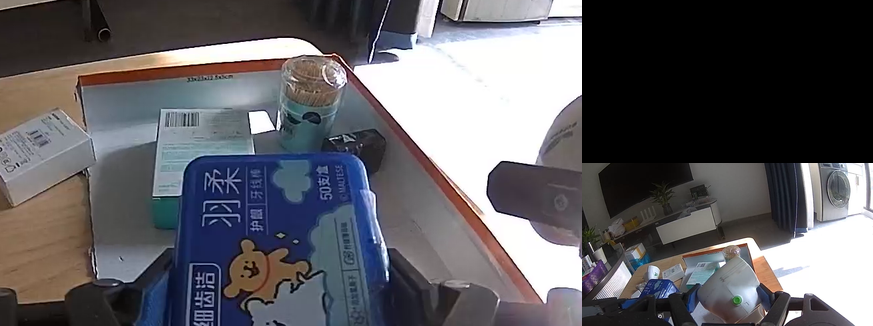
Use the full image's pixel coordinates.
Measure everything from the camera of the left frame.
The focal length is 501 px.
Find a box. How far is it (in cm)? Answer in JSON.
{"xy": [35, 152], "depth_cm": 32.5}
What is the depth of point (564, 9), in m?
1.968
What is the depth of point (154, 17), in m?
1.476
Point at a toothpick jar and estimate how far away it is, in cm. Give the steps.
Position in the image: (309, 97)
Edge pixels: (279, 100), (338, 106)
Size in pixels = sqrt((338 - 279)^2 + (106 - 100)^2) = 59 px
True size: about 4.5 cm
Distance = focal length * true size / size in pixels = 501 * 4.5 / 59 = 38.2 cm
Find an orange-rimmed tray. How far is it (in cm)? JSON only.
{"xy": [436, 213], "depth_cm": 32.3}
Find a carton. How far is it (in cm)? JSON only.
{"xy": [204, 136], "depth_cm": 34.5}
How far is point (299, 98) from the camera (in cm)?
36.2
